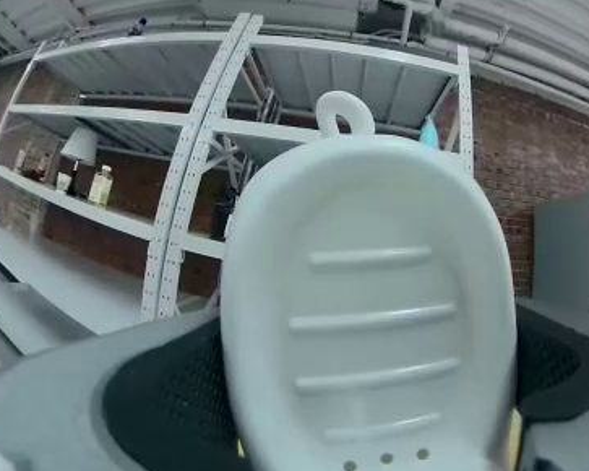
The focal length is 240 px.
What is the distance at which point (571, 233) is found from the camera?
0.75 metres

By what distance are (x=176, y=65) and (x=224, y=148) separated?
0.58 metres

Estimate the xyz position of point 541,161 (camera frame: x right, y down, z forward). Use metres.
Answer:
(1.687, -0.453, 1.082)

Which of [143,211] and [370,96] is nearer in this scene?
[370,96]

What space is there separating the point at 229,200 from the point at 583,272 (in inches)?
76.72

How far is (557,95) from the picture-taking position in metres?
0.93

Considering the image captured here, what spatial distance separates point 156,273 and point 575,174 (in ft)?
8.34

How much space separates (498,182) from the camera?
115.7cm

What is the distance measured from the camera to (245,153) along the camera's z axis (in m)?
1.08

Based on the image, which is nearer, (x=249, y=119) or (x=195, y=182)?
(x=195, y=182)

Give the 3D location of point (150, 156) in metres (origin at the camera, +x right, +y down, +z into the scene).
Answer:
(-0.958, -0.462, 1.523)

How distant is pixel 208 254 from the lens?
816 millimetres

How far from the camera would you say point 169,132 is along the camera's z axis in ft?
3.09

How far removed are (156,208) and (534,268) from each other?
2.32 m

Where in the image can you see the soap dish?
(370,314)

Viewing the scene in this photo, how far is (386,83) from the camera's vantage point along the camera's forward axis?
0.91m

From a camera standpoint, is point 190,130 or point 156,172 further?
point 156,172

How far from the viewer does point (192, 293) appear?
145.2cm
